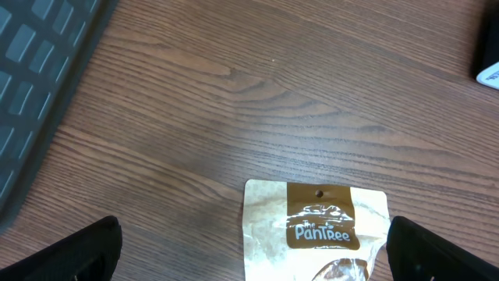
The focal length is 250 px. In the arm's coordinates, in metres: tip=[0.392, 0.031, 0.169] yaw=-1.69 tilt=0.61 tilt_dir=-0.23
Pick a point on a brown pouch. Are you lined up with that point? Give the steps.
Brown pouch: at (316, 226)
Going straight down, the gripper lands at: (236, 197)
Error right in the image ≈ 0.077 m
Error up in the image ≈ -0.027 m
Image right, in the arm's axes = (cos(yaw), sin(yaw)) = (cos(-1.69), sin(-1.69)) = (-0.119, -0.993)
Image up, in the arm's axes = (-sin(yaw), cos(yaw)) = (0.993, -0.119)
Move = error right × image right + error up × image up = 0.077 × (-0.119, -0.993) + (-0.027) × (0.993, -0.119) = (-0.036, -0.073) m
Goal = tip + move = (0.392, 0.031) + (-0.036, -0.073) = (0.356, -0.042) m
Distance to move = √((-0.036)² + (-0.073)²) = 0.081 m
Lined up (within 0.02 m)? 0.081 ≥ 0.02, so no
